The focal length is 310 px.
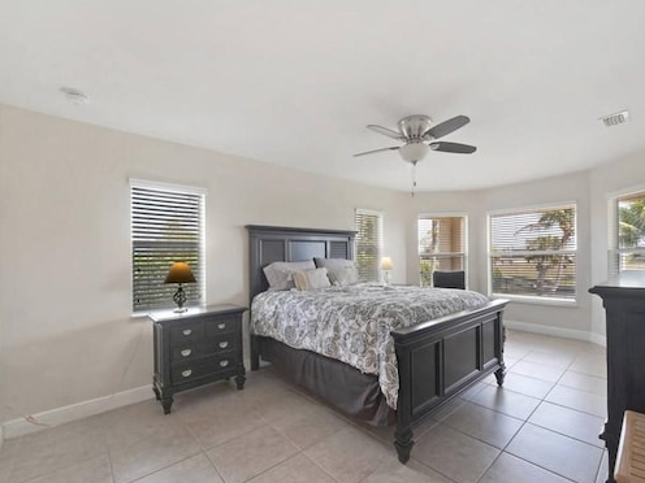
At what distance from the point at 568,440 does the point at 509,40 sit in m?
2.70

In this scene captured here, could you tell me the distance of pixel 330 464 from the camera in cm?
203

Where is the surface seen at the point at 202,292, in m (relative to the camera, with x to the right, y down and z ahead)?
(-1.30, 0.58, 3.65)

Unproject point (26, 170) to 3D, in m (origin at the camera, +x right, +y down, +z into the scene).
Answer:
(-2.35, -0.57, 2.83)

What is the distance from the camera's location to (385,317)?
2.20 metres

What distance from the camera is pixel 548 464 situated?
183cm

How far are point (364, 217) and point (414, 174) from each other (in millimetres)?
1163

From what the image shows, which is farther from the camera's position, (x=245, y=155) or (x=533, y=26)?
(x=245, y=155)

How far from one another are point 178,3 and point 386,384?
243 centimetres

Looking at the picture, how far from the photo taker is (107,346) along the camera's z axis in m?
3.09

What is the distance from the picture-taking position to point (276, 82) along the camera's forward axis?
2.23 meters

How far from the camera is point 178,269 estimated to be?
10.2 feet

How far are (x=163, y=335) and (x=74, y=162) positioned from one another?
1698mm

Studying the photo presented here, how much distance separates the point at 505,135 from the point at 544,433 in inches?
104

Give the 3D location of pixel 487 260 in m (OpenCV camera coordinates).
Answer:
(3.07, 0.35, 5.42)

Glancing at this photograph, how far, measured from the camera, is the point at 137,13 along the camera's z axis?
5.53 ft

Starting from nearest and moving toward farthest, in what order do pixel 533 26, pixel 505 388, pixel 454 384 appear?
pixel 533 26, pixel 454 384, pixel 505 388

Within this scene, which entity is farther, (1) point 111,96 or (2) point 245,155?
(2) point 245,155

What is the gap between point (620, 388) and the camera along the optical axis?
48.2 inches

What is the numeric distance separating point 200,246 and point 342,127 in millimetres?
2036

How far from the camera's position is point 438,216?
5.76 metres

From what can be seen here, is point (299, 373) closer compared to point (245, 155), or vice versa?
point (299, 373)

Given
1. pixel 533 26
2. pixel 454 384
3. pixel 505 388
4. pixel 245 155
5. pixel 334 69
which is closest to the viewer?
pixel 533 26
